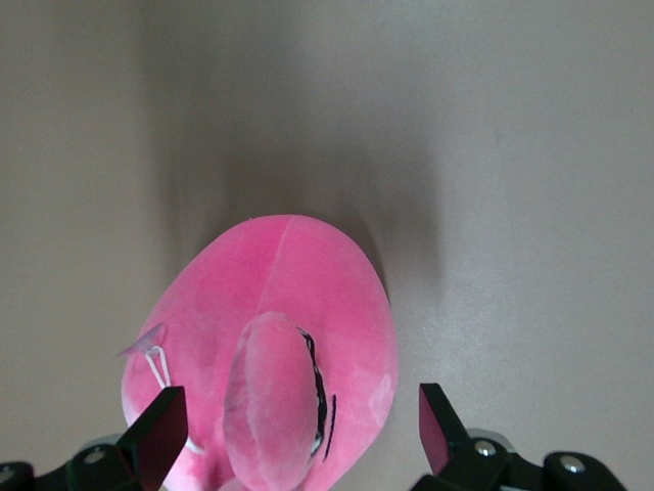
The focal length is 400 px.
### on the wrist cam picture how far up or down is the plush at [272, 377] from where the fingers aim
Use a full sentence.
In tool coordinates, the vertical delta from the gripper's pointing axis to the plush at [272, 377] is 0.7 inches up.

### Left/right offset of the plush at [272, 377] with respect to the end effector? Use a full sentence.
For the fingers to line up with the plush at [272, 377], the hand should shift 0.4 inches to the left.

